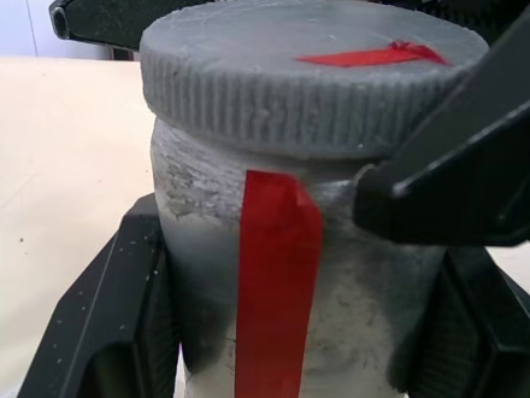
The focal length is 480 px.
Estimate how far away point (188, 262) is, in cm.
6.6
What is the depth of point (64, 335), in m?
0.059
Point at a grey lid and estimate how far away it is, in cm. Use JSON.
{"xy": [223, 78], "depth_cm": 5.4}
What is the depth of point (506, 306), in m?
0.062
